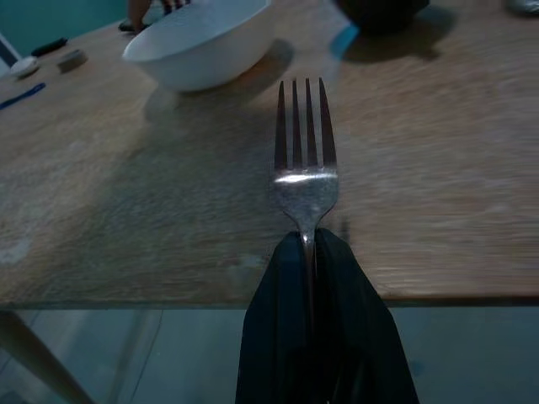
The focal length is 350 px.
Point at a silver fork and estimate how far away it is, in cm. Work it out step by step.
Pixel: (306, 187)
Opposite edges: (281, 207), (334, 203)
Size in pixels = √((334 − 281)² + (207 − 203)²) = 53 px
Real size ≈ 1.7 cm
Distance from the camera = focal length × real size / size in pixels = 350 × 1.7 / 53 = 11.2 cm
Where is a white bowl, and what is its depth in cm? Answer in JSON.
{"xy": [205, 44], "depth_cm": 26.8}
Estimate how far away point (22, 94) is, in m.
0.57
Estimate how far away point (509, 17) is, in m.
0.24
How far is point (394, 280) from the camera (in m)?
0.14
